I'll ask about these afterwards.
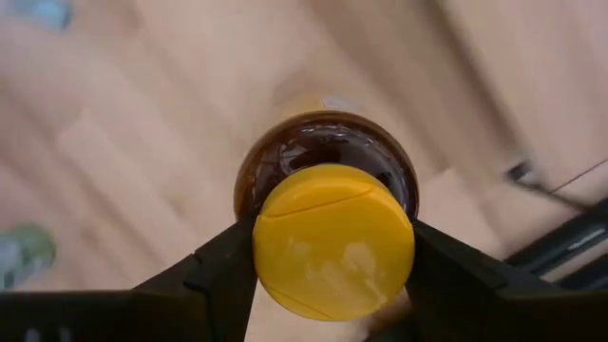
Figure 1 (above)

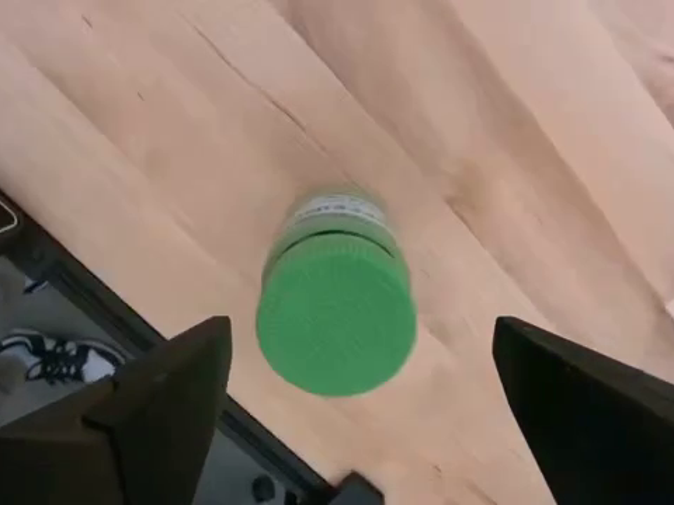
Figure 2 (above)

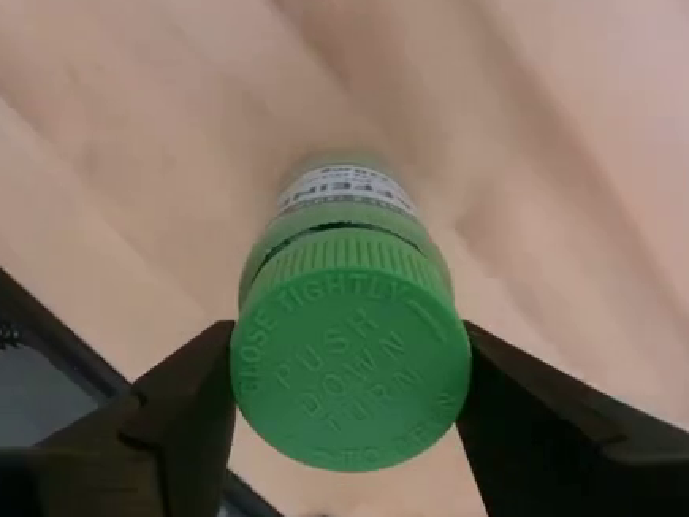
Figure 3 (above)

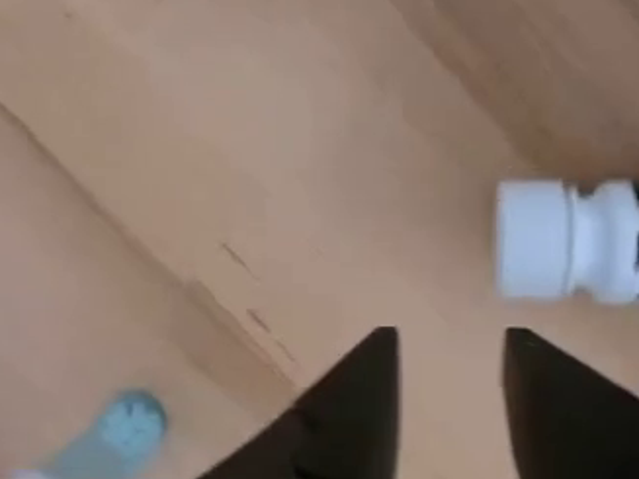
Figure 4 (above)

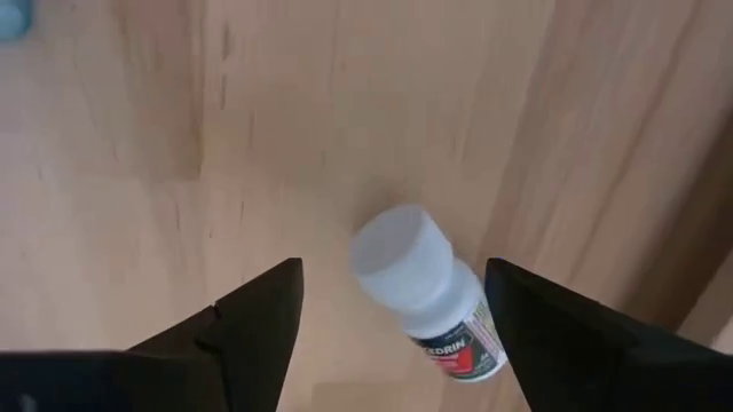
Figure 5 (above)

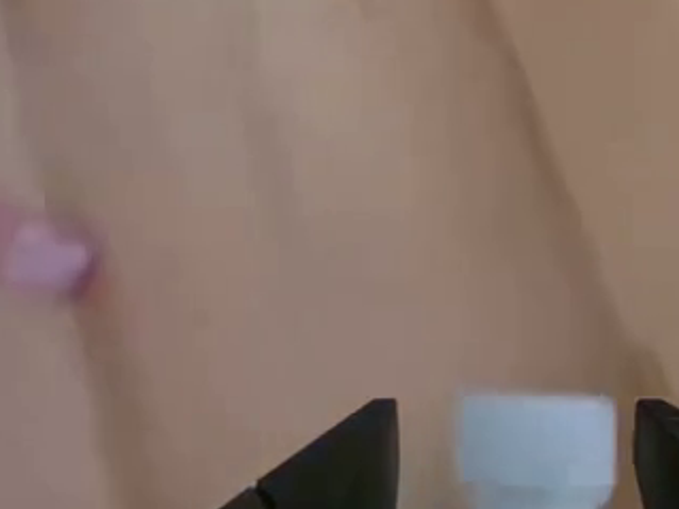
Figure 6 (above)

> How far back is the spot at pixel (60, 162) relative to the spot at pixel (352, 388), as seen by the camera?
4.6cm.
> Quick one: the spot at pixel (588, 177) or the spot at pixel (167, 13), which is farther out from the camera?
The spot at pixel (167, 13).
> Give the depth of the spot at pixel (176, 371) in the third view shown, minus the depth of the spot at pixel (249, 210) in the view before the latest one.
-5.9cm.
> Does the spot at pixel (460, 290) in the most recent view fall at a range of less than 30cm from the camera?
Yep.
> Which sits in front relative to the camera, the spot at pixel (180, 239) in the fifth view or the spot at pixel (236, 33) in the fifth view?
The spot at pixel (236, 33) in the fifth view.
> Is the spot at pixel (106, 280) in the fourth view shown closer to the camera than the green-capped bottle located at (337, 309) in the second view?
Nope.
